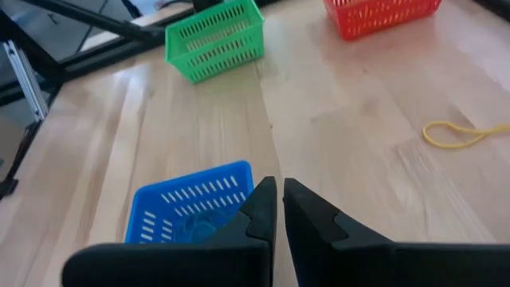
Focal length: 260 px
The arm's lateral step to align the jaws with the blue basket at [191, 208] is 3.0in to the left.
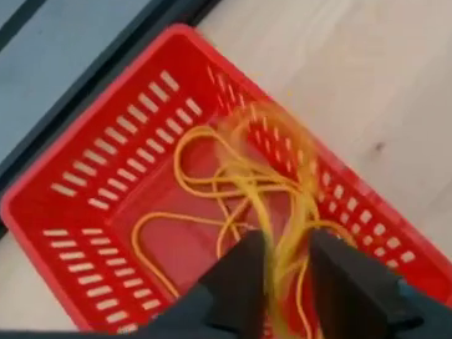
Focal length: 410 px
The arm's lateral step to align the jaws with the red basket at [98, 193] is 3.4in to the left.
